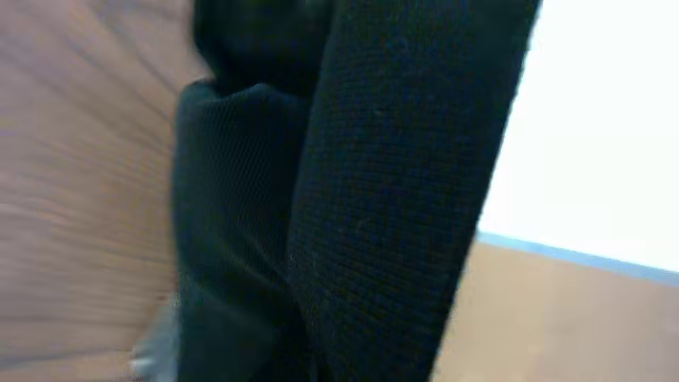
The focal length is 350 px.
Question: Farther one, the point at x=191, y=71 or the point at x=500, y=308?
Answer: The farther one is the point at x=500, y=308.

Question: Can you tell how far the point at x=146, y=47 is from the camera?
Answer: Its depth is about 25.0 cm.

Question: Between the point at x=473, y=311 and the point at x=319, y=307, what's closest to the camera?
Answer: The point at x=319, y=307.

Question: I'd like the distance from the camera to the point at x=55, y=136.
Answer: Depth: 22.0 cm.

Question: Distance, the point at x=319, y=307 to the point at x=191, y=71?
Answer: Looks like 26.5 cm.

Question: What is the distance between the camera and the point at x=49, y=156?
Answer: It's 21.9 cm away.

